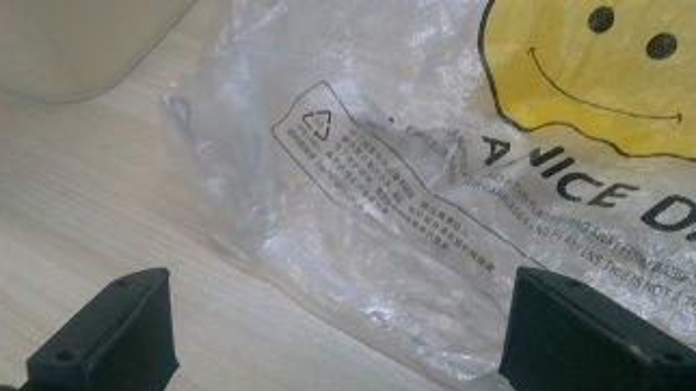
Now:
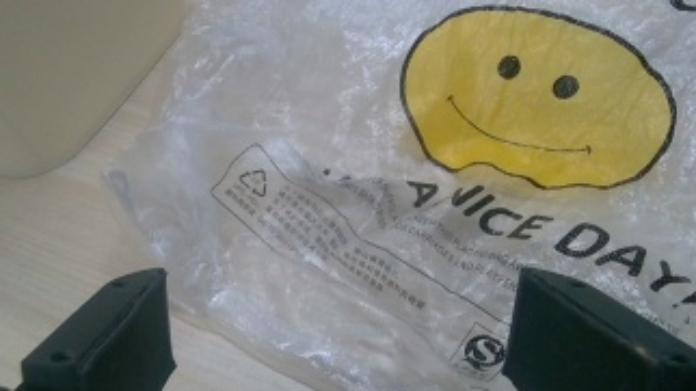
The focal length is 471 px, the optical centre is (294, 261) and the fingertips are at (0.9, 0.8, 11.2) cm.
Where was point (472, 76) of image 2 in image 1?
[558, 27]
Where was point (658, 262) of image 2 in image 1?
out of view
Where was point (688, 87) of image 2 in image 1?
out of view
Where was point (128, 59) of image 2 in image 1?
out of view
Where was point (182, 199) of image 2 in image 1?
[240, 136]
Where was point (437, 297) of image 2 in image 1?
[507, 261]
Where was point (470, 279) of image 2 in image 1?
[546, 245]
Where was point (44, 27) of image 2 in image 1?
out of view
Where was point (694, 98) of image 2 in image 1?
out of view
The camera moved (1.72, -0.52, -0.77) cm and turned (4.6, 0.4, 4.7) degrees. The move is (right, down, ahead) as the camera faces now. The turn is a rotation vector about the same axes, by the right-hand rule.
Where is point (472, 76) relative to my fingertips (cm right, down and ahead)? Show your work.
In image 1: (558, 27)
Lens distortion: small
Corrected for the turn = (558, 27) rotated by (-4.6, -0.4, -4.7) degrees = (526, 54)
Parallax in x = 526 - 472 = 54 px
Pixels from centre = 526 - 294 = 232 px
Depth = (focal length × move right - pixels from centre × move ahead) / parallax = (471 × 1.72 - 232 × (-0.77)) / 54 = (810.12 - (-178.64)) / 54 = 988.76 / 54 = 18.3 cm
Right of the camera = (x - centre x) × depth / focal length = (472 - 294) × 18.3 / 471 = 6.9 cm
Down from the camera = (y - centre y) × depth / focal length = (76 - 261) × 18.3 / 471 = -7.2 cm
Offset = (right, down, depth) - fingertips = (6.9, -7.2, 18.3) - (0.9, 0.8, 11.2) = (6.0, -8.0, 7.1) cm
Would the fingertips close on that exact spot? no
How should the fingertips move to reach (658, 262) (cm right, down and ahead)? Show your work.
In image 1: out of view, so can't triangulate
Depth ≈ 13.0 cm
Right of the camera ≈ 10.2 cm
Down from the camera ≈ 0.0 cm
Offset = (right, down, depth) - fingertips = (10.2, 0.0, 13.0) - (0.9, 0.8, 11.2) = (9.3, -0.8, 1.8) cm
Would the fingertips close on that exact spot? no
